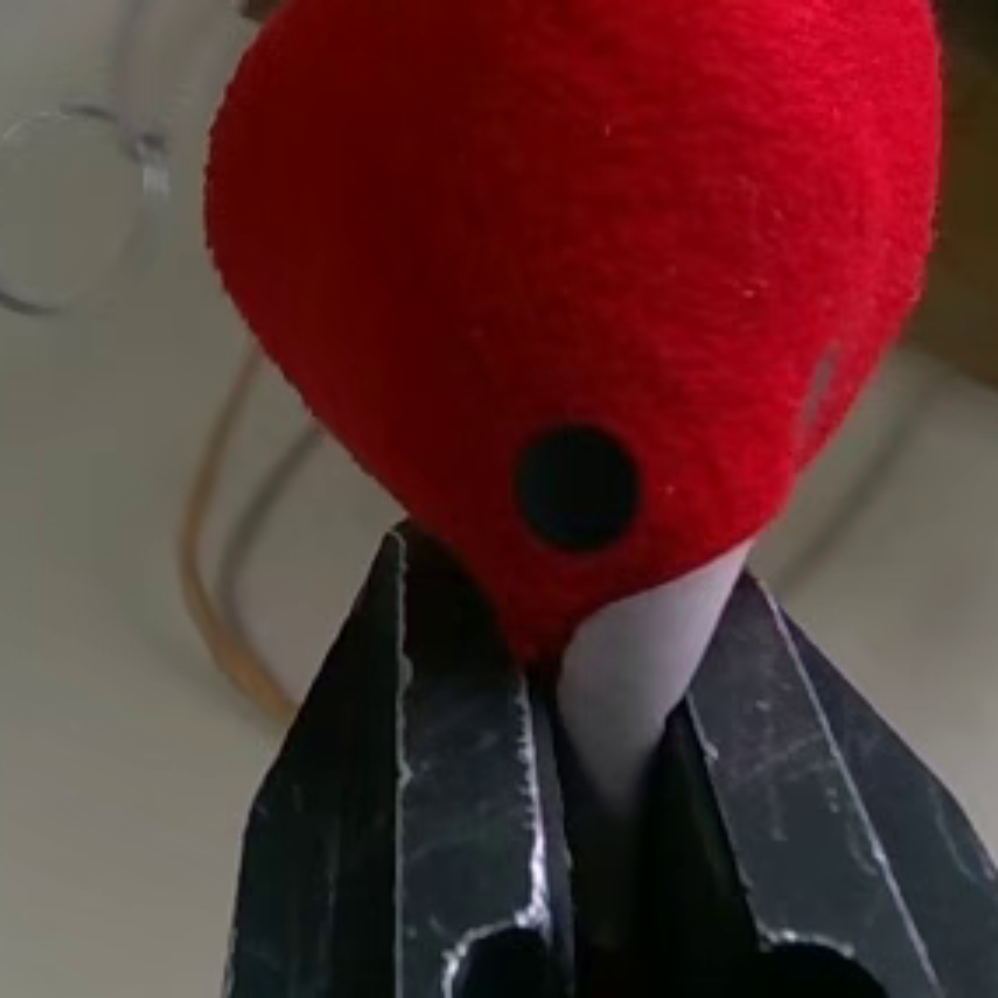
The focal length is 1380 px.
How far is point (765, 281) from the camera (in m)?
0.06
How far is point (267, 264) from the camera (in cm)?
7.0
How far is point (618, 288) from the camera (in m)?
0.06
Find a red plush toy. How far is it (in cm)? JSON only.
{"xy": [572, 201], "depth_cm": 6.1}
